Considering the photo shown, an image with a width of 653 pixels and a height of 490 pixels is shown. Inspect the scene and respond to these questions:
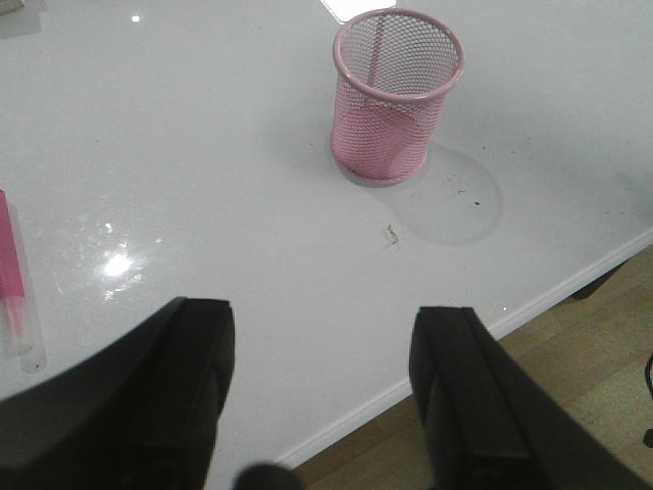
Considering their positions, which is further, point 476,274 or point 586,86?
point 586,86

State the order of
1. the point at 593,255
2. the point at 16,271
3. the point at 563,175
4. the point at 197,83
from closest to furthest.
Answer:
the point at 16,271 < the point at 593,255 < the point at 563,175 < the point at 197,83

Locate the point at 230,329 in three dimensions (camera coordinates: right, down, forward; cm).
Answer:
(-2.1, 2.4, 11.0)

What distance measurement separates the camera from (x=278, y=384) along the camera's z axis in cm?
32.0

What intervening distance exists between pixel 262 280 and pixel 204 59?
23.0 centimetres

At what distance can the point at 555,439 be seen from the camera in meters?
0.07

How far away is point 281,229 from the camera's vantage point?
37.7 centimetres

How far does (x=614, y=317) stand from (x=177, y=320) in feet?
4.35

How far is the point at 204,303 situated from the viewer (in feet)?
0.36

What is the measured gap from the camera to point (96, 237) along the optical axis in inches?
14.44

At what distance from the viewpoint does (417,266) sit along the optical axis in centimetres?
36.6

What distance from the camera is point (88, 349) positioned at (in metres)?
0.33

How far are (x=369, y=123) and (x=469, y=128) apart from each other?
13.2cm

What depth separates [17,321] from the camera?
0.33 metres

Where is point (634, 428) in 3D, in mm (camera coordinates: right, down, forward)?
(656, 440, 1077)

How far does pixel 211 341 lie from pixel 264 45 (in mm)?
427

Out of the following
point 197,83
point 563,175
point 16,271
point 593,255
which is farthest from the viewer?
point 197,83

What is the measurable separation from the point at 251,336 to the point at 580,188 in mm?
286

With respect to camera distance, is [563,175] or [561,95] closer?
[563,175]

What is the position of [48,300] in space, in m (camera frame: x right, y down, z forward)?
(-0.188, 0.053, 0.340)

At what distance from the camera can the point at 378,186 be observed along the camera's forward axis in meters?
0.40

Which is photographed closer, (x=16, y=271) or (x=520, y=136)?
(x=16, y=271)

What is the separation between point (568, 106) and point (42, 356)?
1.511ft
